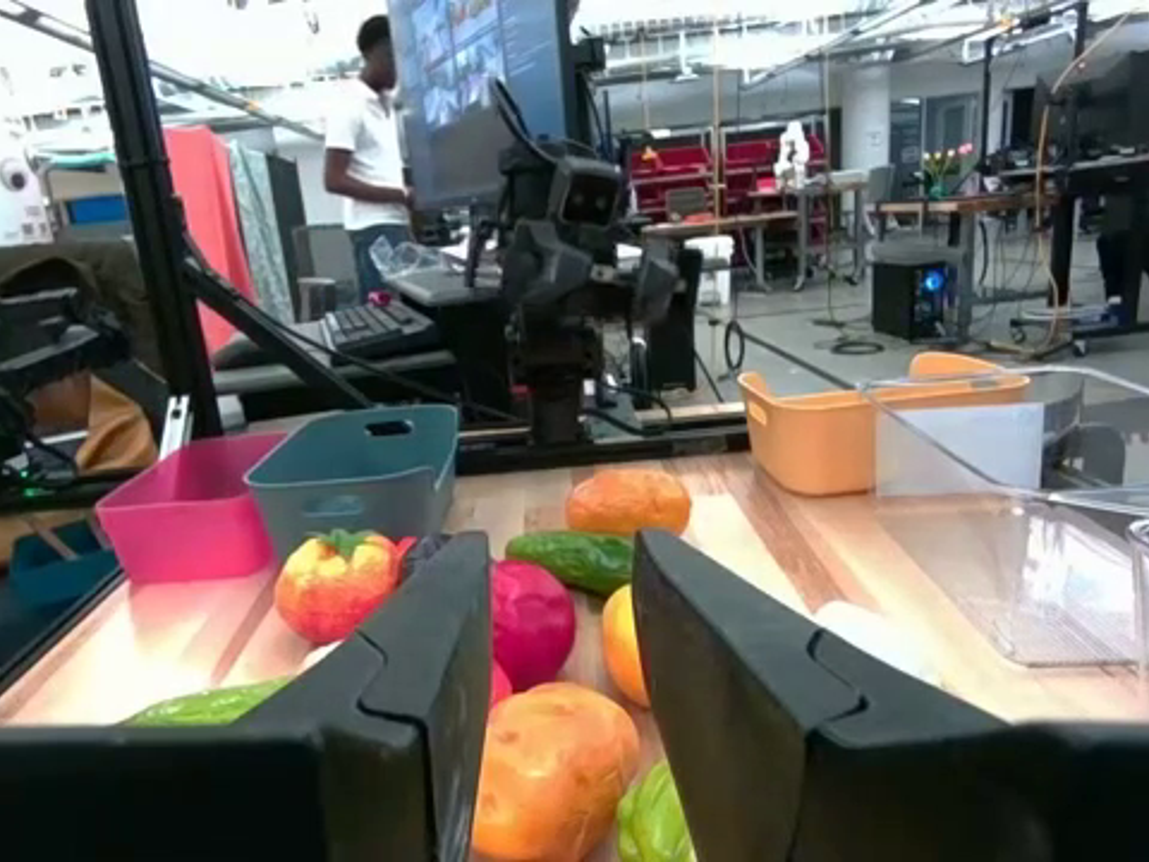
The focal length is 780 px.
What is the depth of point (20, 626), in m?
1.246
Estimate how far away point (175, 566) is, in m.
0.601
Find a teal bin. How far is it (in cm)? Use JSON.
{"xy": [348, 494], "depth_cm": 55.3}
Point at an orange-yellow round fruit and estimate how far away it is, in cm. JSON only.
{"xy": [625, 501], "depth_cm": 54.1}
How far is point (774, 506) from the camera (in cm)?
62.1
